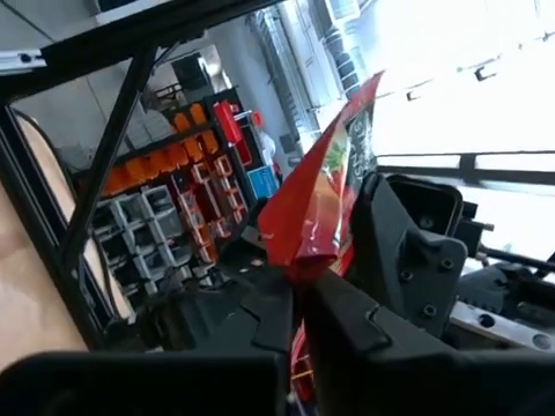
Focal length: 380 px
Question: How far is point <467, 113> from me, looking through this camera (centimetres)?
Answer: 303.7 centimetres

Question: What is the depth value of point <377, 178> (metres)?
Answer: 0.148 metres

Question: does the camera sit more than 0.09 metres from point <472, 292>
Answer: yes

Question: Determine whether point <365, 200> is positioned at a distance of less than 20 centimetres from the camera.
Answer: yes

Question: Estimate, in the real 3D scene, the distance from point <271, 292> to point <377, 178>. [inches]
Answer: 3.3 inches

